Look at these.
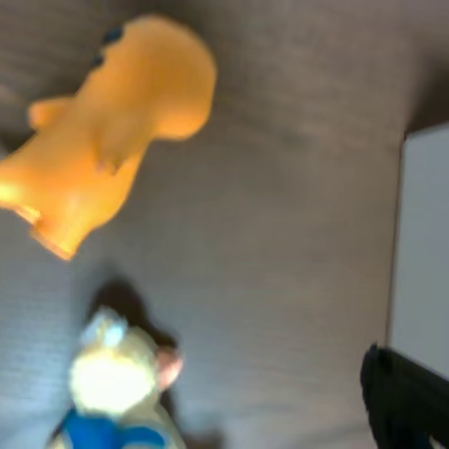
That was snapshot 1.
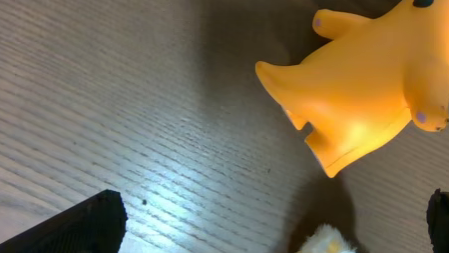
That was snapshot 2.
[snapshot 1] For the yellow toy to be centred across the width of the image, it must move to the right.
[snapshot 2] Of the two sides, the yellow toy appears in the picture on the right.
